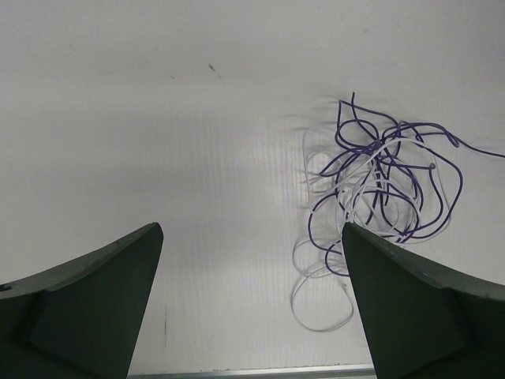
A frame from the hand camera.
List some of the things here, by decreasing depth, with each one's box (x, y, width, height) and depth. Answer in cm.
- white cord: [290, 127, 160, 205]; 27.4 cm
- purple cord: [308, 92, 197, 184]; 27.1 cm

